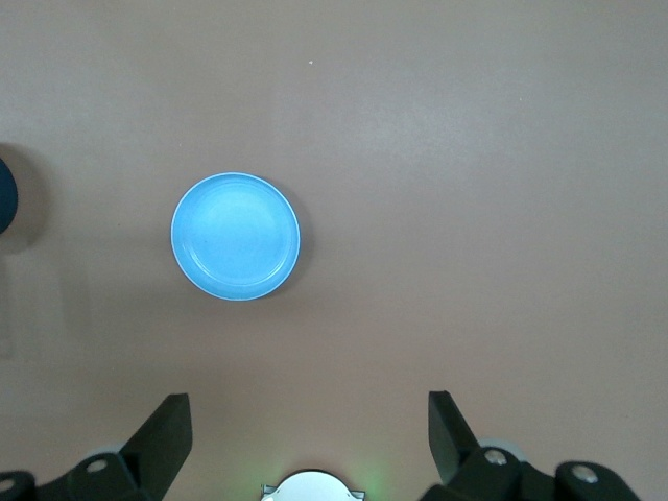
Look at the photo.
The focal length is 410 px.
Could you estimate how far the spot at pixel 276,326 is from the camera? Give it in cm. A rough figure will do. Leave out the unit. 66
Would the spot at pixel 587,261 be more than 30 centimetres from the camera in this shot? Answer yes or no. yes
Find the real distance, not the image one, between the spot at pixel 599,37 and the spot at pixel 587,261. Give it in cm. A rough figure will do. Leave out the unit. 33
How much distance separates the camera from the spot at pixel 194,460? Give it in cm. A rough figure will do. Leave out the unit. 71
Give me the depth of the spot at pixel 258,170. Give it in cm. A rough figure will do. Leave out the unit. 62
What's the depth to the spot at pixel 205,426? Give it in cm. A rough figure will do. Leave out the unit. 70
